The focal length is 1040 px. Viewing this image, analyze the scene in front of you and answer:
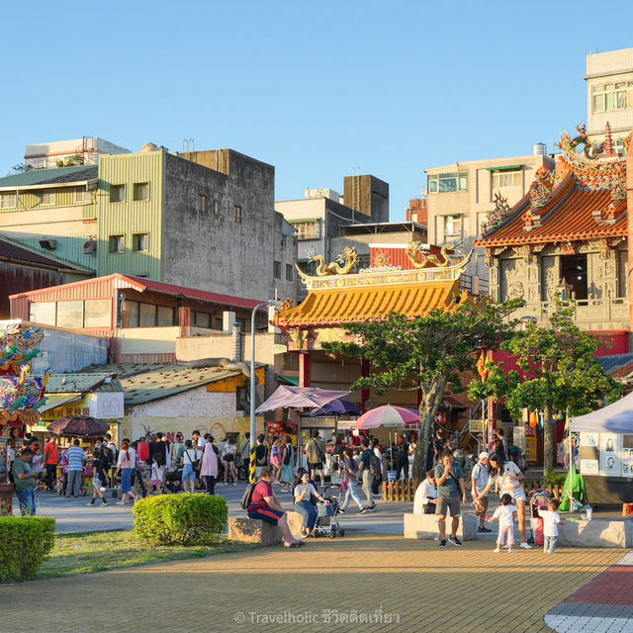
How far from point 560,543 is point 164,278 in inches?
1515

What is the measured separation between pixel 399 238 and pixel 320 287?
25329 mm

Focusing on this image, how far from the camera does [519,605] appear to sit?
40.9ft

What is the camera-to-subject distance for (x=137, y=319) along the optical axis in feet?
157

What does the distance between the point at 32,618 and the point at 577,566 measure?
8472 mm

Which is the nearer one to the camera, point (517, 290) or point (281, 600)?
point (281, 600)

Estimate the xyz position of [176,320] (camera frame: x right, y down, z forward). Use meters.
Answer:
(-6.64, 0.21, 49.44)

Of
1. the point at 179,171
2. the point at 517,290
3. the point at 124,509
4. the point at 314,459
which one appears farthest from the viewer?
the point at 179,171

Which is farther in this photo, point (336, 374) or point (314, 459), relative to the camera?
point (336, 374)

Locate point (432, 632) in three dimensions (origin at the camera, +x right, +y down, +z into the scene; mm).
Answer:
(1208, 3284, 10836)

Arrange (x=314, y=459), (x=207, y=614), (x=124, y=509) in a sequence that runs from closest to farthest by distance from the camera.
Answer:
1. (x=207, y=614)
2. (x=124, y=509)
3. (x=314, y=459)

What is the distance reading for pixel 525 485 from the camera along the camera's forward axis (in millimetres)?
27531

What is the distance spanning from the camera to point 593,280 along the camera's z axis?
38125 mm

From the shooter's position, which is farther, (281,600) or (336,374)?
(336,374)

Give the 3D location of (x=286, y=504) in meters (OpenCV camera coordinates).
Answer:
(-0.79, 4.93, 27.30)

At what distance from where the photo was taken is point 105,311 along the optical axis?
4716 centimetres

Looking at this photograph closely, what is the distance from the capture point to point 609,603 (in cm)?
1255

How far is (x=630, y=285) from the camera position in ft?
119

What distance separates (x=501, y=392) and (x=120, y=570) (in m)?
14.2

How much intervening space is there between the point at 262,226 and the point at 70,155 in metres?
15.4

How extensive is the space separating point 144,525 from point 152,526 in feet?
0.71

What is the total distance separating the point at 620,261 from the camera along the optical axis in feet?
124

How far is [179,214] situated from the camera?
2192 inches
